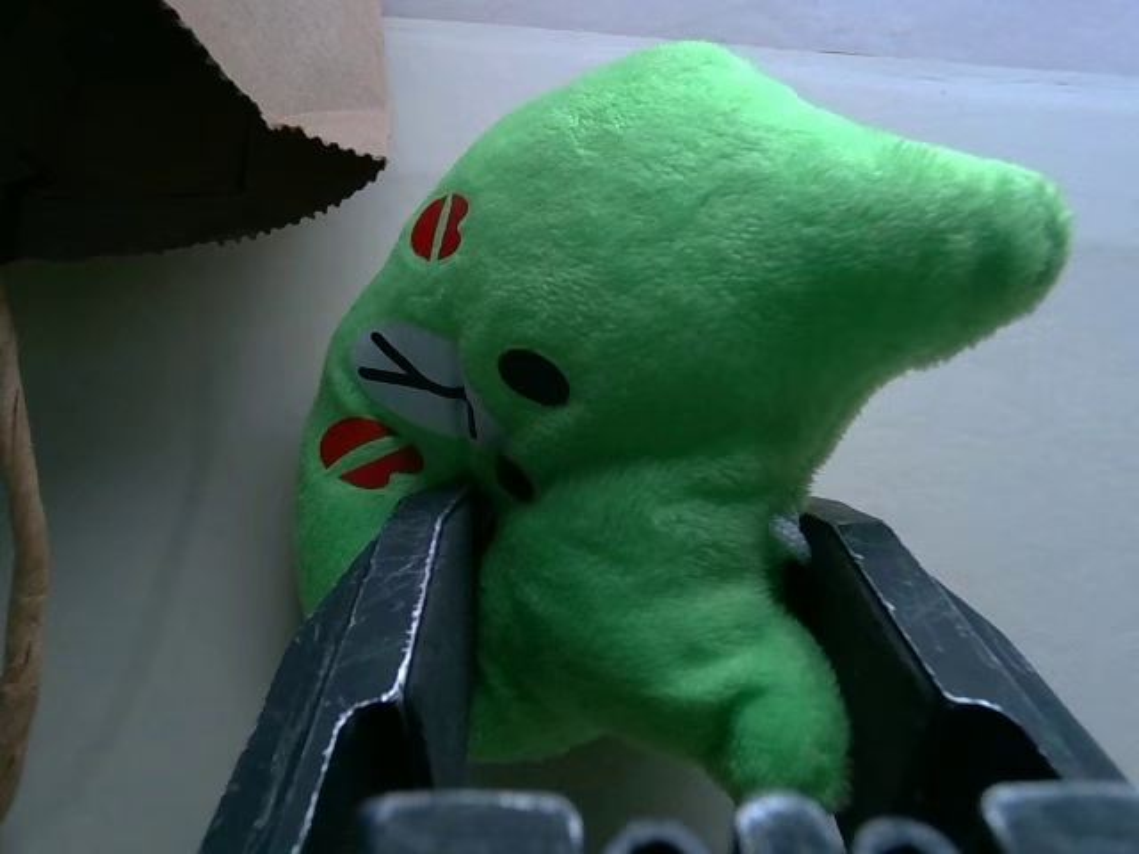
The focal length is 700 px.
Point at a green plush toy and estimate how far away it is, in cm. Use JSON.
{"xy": [661, 356], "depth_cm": 7.2}
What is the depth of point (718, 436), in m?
0.073
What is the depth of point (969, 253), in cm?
6.6
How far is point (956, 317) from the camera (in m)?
0.068
